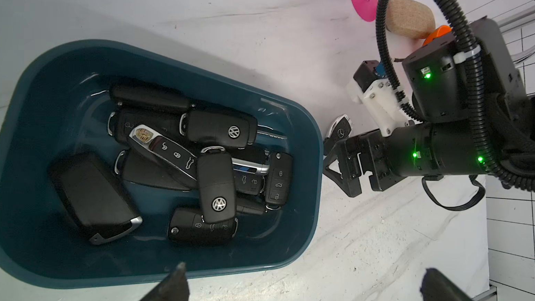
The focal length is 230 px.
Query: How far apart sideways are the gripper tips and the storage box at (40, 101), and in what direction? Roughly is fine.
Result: The horizontal offset in the image from the tool tip to the storage box at (40, 101) is 18 cm to the left.
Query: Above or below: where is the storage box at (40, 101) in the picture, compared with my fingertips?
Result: In the picture, the storage box at (40, 101) is above the fingertips.
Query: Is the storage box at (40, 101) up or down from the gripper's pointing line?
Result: In the end effector's frame, pointing straight at the storage box at (40, 101) requires the gripper to move up.
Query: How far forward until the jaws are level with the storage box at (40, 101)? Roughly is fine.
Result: Along the gripper's pointing direction, the storage box at (40, 101) lies ahead of the fingertips by 9 cm.
